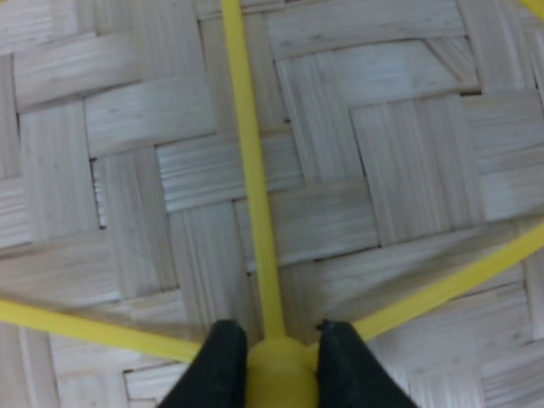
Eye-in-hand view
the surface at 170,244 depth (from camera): 14 cm.
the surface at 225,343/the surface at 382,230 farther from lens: The surface at 382,230.
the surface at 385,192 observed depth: 14 cm.
